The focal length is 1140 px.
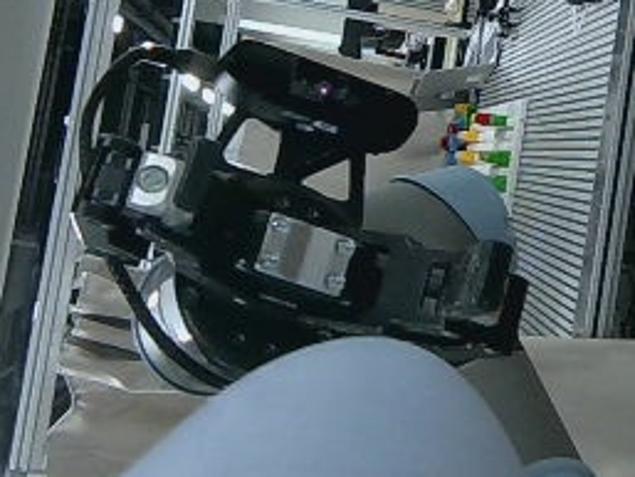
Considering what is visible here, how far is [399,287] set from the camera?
16.01 inches

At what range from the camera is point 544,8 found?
8.872ft

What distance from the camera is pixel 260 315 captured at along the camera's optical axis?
0.426m

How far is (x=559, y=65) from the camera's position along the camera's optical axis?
8.021 feet

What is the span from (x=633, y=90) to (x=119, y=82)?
165.9 centimetres

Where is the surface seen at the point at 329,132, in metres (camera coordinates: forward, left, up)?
(0.484, -0.005, 0.045)

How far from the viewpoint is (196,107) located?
0.479m

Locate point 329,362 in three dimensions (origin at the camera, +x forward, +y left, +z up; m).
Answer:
(0.179, -0.002, -0.019)

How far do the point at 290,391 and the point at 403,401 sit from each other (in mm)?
16

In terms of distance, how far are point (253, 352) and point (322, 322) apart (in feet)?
0.105

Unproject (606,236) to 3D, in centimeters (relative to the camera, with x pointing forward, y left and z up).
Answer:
(201.7, -51.7, 0.2)

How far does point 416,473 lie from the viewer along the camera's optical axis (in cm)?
14.7

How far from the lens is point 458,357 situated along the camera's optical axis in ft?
1.520

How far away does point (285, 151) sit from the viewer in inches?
19.33

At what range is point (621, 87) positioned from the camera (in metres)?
1.993
